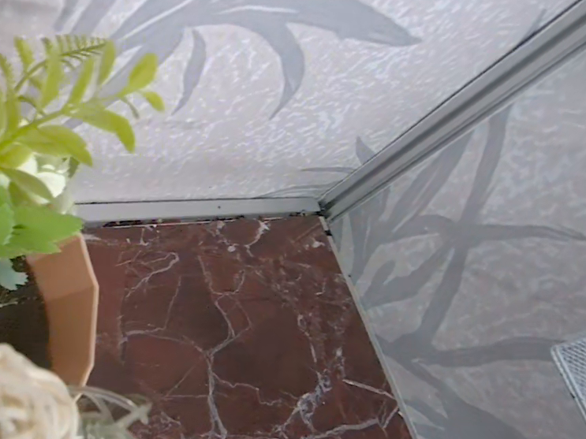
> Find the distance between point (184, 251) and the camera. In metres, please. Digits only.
0.604
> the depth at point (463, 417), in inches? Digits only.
30.1
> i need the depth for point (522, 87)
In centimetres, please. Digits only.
71.4
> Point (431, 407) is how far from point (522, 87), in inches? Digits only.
14.9
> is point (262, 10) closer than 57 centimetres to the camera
yes
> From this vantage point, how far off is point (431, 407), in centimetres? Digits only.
79.0
